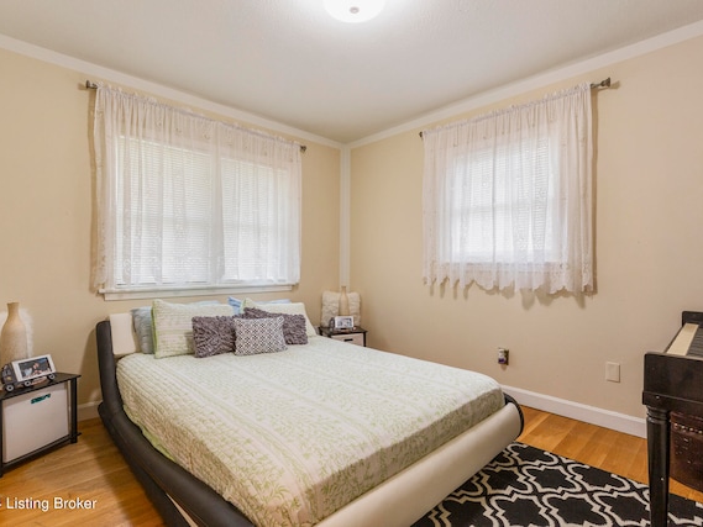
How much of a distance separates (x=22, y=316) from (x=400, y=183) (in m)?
3.29

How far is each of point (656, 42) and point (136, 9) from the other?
3277 mm

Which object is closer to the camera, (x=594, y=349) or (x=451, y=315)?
(x=594, y=349)

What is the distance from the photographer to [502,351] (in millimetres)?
3178

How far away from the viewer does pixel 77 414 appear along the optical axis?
258cm

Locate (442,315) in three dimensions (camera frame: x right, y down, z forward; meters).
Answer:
(0.89, 0.50, 3.60)

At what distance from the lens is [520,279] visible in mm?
3018

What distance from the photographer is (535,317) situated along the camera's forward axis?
9.86 ft

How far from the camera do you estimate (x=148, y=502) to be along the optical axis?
1.80 m

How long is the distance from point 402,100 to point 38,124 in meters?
2.80

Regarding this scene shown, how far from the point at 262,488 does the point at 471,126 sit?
10.5ft

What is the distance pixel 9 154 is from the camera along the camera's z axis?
247cm

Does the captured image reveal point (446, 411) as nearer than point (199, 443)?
No

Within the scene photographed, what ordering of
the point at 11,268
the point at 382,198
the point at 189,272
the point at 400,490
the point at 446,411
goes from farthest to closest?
the point at 382,198, the point at 189,272, the point at 11,268, the point at 446,411, the point at 400,490

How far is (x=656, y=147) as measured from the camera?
245 cm

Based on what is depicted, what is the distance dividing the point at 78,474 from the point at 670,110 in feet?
13.7

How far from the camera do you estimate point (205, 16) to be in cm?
223

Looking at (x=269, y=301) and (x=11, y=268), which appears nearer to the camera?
(x=11, y=268)

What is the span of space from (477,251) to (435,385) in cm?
163

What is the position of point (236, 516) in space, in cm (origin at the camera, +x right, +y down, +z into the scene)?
(-38, 83, 122)

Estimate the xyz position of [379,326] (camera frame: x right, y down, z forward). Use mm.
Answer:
(322, 712, 4192)

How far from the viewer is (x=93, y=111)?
2784mm

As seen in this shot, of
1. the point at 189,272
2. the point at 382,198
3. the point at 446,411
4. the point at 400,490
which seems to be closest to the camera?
the point at 400,490
